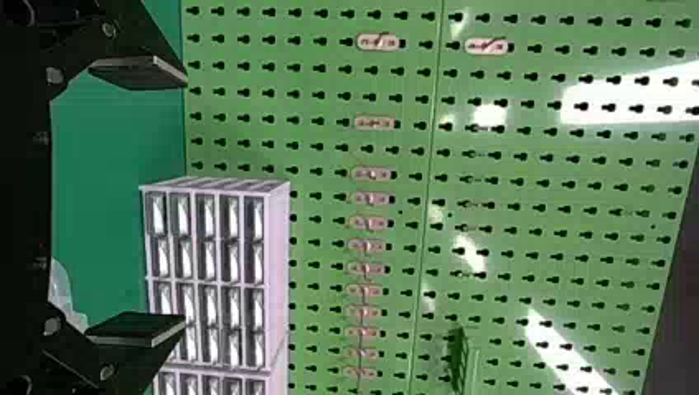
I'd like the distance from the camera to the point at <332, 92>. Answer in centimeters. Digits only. 69
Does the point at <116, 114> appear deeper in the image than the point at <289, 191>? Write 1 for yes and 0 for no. 0
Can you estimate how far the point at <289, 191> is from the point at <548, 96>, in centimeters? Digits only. 53
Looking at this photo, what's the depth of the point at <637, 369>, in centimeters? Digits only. 75
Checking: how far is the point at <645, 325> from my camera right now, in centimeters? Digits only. 73
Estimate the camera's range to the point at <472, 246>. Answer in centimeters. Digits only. 73
